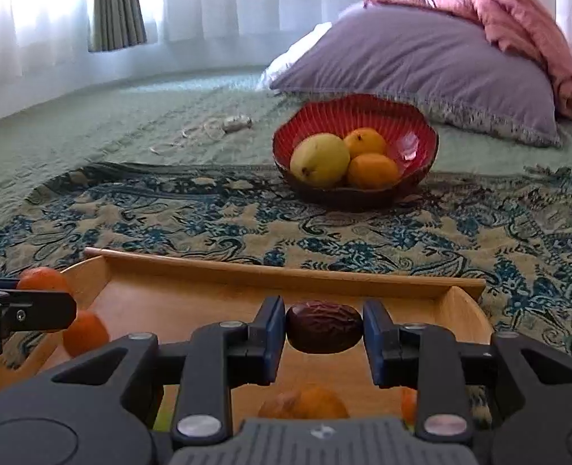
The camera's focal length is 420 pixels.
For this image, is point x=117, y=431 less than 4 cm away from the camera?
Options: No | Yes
No
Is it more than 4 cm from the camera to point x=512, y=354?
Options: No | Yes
Yes
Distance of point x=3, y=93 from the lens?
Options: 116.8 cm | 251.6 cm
116.8 cm
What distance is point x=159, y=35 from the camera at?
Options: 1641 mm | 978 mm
1641 mm
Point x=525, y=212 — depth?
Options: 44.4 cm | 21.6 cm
44.4 cm
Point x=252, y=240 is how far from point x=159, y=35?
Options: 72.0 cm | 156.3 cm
156.3 cm
